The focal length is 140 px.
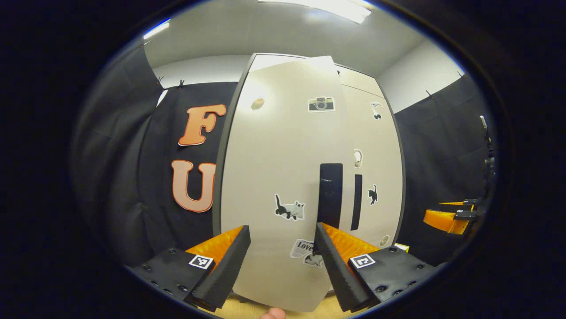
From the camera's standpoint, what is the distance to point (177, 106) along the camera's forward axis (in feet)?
2.380

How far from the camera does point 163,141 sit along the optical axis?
0.648 meters

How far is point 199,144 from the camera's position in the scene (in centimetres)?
72.4

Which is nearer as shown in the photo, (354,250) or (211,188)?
(354,250)

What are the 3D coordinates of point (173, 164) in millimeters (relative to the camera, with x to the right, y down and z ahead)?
(-642, 20, 654)

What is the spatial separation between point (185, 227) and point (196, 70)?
1.436 m

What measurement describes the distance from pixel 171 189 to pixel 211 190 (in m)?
0.273

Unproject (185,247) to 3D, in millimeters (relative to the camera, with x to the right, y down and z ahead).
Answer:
(-667, 665, 615)

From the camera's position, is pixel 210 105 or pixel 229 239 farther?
pixel 210 105

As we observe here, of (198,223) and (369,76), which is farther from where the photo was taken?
(198,223)

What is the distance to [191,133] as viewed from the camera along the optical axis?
72.4 cm

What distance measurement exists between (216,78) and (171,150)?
0.727 meters

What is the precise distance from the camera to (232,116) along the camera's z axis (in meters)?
0.316

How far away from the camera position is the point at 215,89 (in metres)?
0.830

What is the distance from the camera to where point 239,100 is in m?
0.328

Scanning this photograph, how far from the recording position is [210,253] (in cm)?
7.5

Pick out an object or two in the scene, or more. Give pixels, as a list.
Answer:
- black handle (330, 195)

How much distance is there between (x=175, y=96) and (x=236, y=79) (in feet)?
1.690
